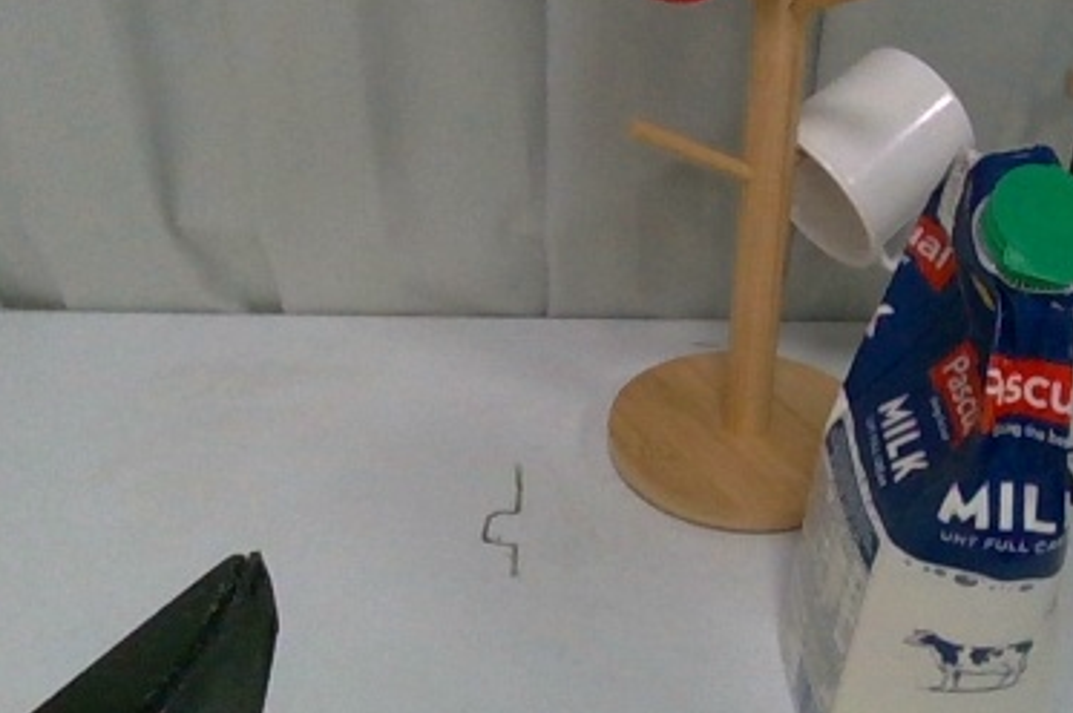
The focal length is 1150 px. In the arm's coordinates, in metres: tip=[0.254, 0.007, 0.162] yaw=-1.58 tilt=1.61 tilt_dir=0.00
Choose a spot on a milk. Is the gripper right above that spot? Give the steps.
Milk: pixel (942, 484)
Going straight down, the gripper lands: below the picture
Offset right in the picture ~ 0.080 m
Offset up in the picture ~ 0.168 m
Picture right, in the arm's axes = (cos(yaw), sin(yaw)) = (cos(-1.58), sin(-1.58)) = (-0.009, -1.000)
Picture up, in the arm's axes = (-sin(yaw), cos(yaw)) = (1.000, -0.009)
Move = offset right * picture right + offset up * picture up = 0.080 * (-0.009, -1.000) + 0.168 * (1.000, -0.009) = (0.167, -0.082) m
Goal = tip + move = (0.254, 0.007) + (0.167, -0.082) = (0.421, -0.075) m
Length of the move = sqrt(0.167**2 + (-0.082)**2) = 0.186 m
Lined up (within 0.02 m)? 0.186 >= 0.02, so no
